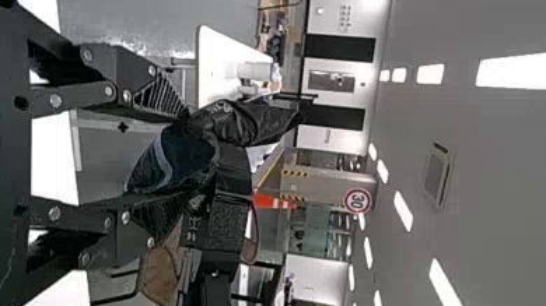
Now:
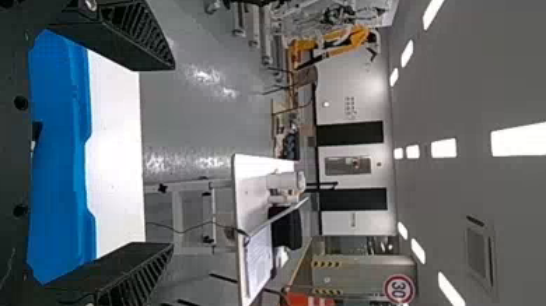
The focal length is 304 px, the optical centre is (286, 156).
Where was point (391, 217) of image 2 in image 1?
[364, 138]
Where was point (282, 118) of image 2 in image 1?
[269, 15]
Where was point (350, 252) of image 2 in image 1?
[320, 166]
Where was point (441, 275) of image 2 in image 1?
[398, 194]
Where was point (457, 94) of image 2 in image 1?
[459, 15]
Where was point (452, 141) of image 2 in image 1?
[440, 67]
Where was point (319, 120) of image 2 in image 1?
[310, 28]
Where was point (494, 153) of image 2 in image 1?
[478, 82]
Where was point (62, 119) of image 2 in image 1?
out of view
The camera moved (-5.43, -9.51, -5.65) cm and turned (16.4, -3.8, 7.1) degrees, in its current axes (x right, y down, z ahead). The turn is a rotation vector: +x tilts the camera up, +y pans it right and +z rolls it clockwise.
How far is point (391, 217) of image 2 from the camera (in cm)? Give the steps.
Match in image 1: (364, 138)
Lens distortion: small
Without the rotation = (364, 138) rotated by (-16.4, 3.8, -7.1) degrees = (390, 215)
Disparity in y = 215 − 217 = -2 px, too small to triangulate
Depth by eye ≈ 932.4 cm
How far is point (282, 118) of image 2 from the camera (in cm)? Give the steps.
Match in image 1: (269, 15)
Lens distortion: small
Without the rotation = (269, 15) rotated by (-16.4, 3.8, -7.1) degrees = (279, 112)
Disparity in y = 112 − 118 = -6 px, too small to triangulate
Depth by eye ≈ 522.7 cm
